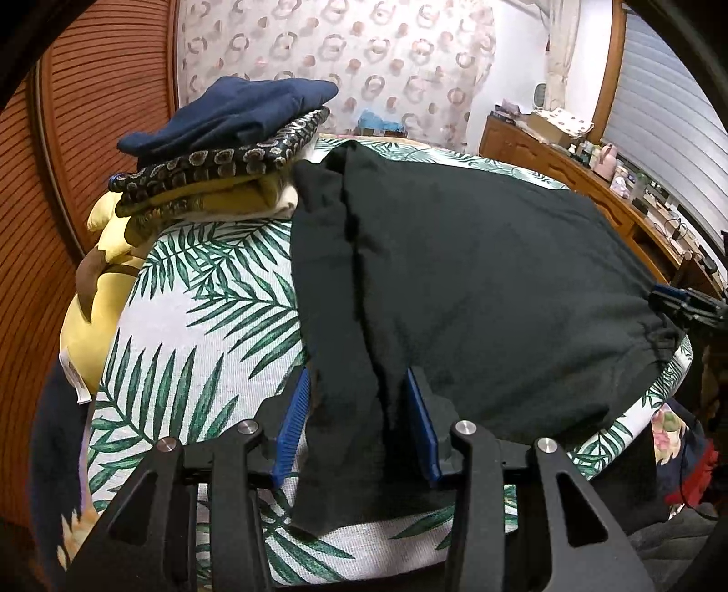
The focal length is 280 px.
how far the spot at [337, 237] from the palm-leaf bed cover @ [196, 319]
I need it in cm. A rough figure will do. They're about 11 cm apart.
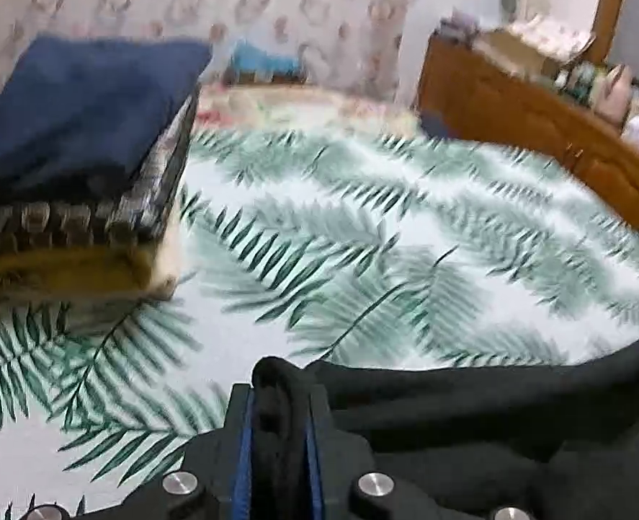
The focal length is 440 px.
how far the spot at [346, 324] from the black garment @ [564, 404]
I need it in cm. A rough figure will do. They're about 14 cm apart.
